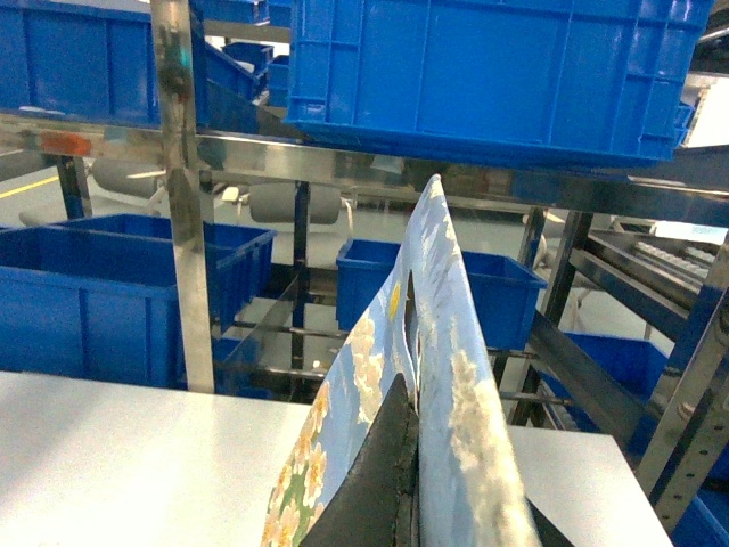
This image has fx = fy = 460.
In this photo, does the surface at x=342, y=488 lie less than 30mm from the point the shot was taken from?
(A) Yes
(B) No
B
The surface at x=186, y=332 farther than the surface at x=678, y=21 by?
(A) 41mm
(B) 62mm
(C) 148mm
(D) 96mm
C
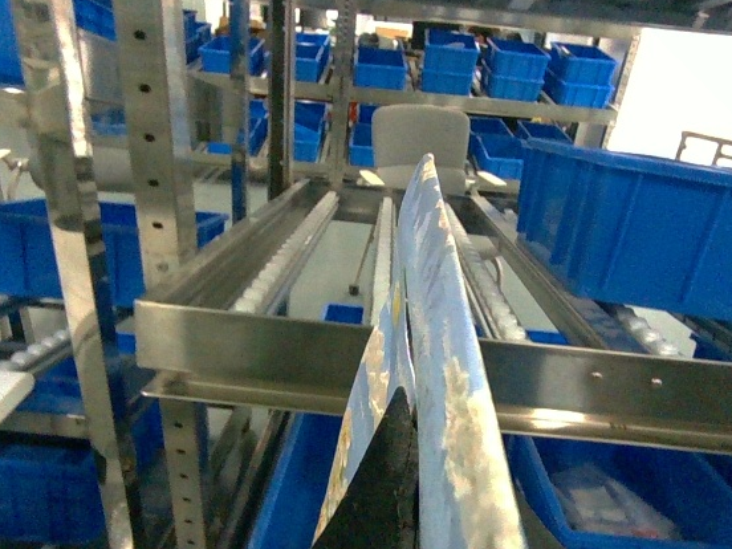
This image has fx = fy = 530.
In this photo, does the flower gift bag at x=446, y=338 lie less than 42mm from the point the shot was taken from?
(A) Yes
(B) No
B
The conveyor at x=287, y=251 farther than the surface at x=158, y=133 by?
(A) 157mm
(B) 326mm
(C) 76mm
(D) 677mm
B
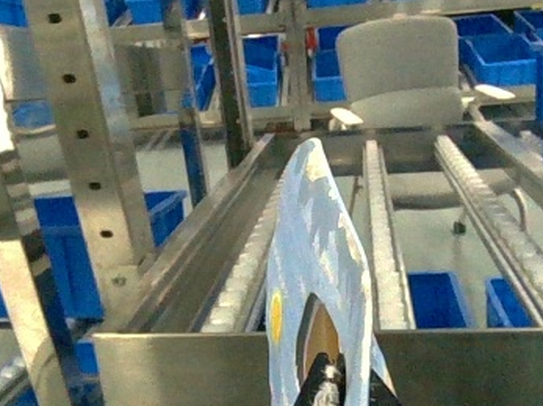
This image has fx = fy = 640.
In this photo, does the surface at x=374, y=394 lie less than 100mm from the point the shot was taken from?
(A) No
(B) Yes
B
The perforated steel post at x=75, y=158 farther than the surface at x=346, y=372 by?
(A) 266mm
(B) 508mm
B
